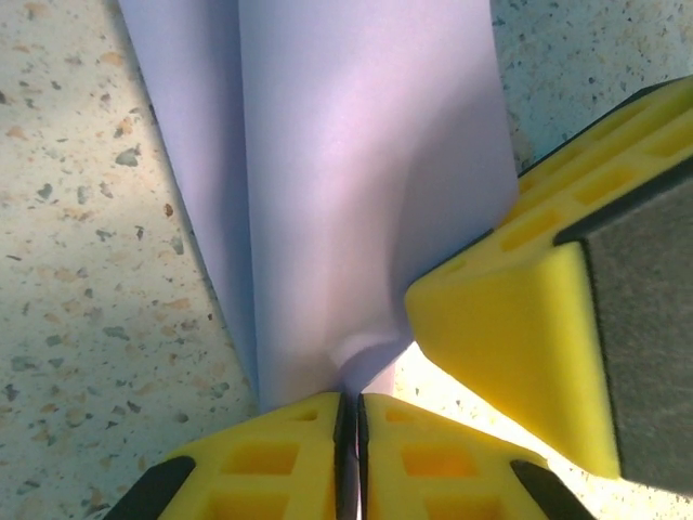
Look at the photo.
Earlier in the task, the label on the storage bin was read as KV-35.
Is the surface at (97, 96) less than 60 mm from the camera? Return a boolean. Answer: False
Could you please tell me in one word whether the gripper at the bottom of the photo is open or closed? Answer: Closed
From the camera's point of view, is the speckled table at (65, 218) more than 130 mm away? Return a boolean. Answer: False
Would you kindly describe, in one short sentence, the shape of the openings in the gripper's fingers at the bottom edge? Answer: The openings are roughly four-sided with rounded corners.
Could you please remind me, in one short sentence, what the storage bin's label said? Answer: The storage bin's label said KV-35.
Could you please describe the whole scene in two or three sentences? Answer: A folded, pale purple sheet lies over a light surface speckled with grey and tan flecks. Yellow and black gripper fingers meet at its lower end, and another yellow and black piece with a grey textured face comes in from the right. Bright light falls on part of the surface, while other areas are in shadow.
